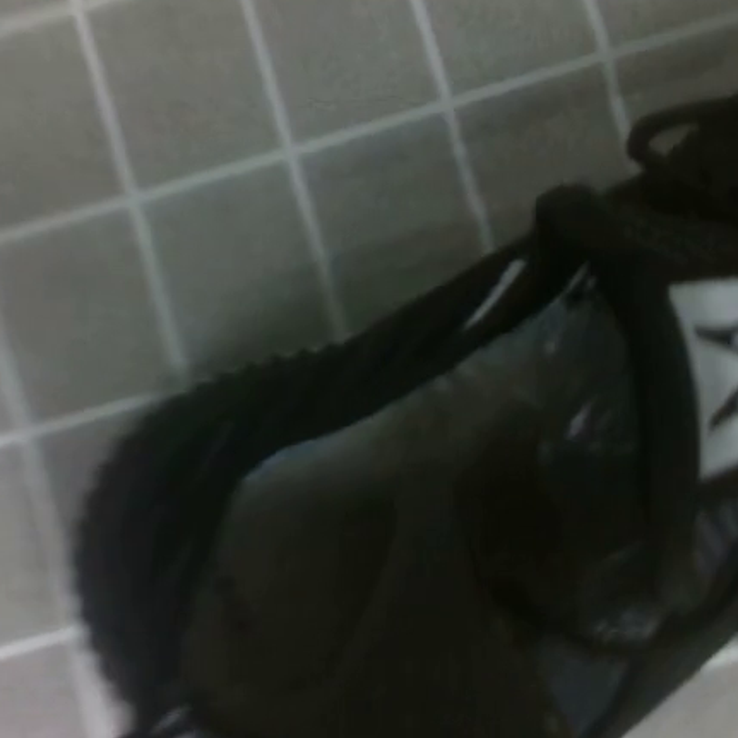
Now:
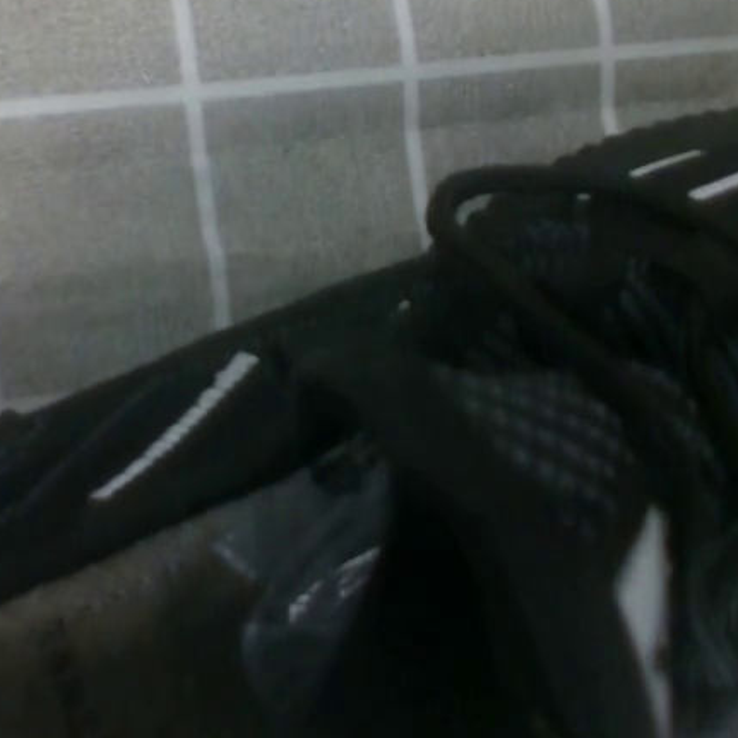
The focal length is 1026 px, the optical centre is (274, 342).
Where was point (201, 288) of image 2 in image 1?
[472, 240]
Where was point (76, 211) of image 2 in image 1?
[379, 201]
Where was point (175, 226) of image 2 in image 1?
[448, 200]
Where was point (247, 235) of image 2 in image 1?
[500, 197]
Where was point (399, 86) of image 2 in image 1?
[598, 71]
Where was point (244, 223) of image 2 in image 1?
[496, 189]
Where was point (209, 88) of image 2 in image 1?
[458, 100]
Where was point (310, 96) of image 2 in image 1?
[532, 91]
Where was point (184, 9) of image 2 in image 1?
[433, 50]
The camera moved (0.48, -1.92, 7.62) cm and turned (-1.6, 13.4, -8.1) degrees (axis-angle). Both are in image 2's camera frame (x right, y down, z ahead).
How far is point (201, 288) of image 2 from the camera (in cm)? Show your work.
Same point in image 1: (472, 240)
Lens distortion: small
Without the rotation = (472, 240) rotated by (1.6, -13.4, 8.1) degrees = (245, 225)
Parallax in y = 225 - 288 = -63 px
Pixels from centre = 225 - 342 = -117 px
Depth = (focal length * move down - pixels from centre * move ahead) / parallax = (1026 * (-1.92) - (-117) * 7.62) / (-63) = (-1969.92 - (-891.54)) / (-63) = -1078.38 / (-63) = 17.1 cm
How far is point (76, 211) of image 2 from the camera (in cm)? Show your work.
Same point in image 1: (379, 201)
Lens distortion: small
Without the rotation = (379, 201) rotated by (1.6, -13.4, 8.1) degrees = (160, 171)
Parallax in x = 160 - 76 = 84 px
Pixels from centre = 160 - 274 = -114 px
Depth = (focal length * move right - pixels from centre * move ahead) / parallax = (1026 * 0.48 - (-114) * 7.62) / 84 = (492.48 - (-868.68)) / 84 = 1361.16 / 84 = 16.2 cm
